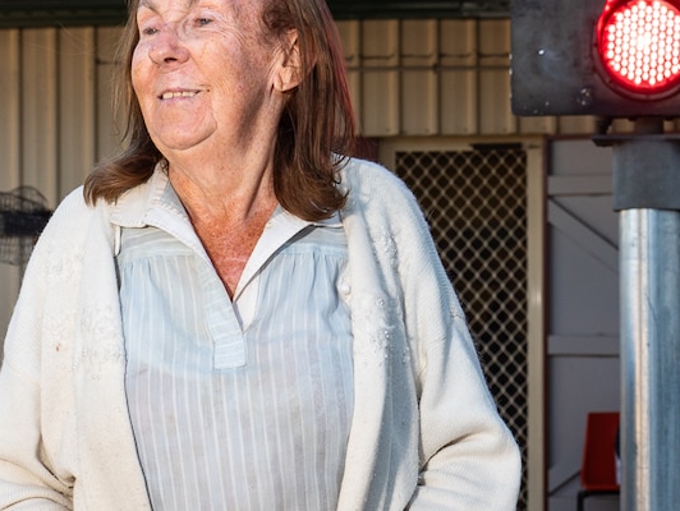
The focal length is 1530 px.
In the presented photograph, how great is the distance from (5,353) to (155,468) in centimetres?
30

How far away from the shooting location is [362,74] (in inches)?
376

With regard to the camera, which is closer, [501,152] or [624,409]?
[624,409]

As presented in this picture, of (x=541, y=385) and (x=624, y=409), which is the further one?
(x=541, y=385)

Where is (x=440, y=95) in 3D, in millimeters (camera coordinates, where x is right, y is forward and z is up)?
(621, 9496, 993)

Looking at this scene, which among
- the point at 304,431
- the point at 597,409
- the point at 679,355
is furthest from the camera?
the point at 597,409

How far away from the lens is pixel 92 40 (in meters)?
9.66

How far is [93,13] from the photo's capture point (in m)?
9.62

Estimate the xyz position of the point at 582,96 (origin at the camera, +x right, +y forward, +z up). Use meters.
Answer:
(0.56, 3.53, 0.37)

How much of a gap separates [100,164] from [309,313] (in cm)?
43

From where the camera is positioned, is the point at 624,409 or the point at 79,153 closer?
the point at 624,409

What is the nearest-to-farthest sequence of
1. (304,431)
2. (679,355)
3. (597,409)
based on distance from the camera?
(304,431)
(679,355)
(597,409)

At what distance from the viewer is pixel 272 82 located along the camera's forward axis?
218 centimetres

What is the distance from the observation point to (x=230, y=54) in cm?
210

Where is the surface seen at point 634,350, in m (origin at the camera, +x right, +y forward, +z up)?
(0.70, 3.64, -0.23)

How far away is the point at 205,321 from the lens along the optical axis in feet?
6.75

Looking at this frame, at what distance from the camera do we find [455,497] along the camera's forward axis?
6.88 ft

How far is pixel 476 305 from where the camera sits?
31.7 feet

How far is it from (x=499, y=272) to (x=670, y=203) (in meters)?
6.06

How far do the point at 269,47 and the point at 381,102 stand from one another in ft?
24.3

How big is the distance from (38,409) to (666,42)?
1.97m

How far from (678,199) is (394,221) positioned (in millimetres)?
1624

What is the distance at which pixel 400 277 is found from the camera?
216 centimetres
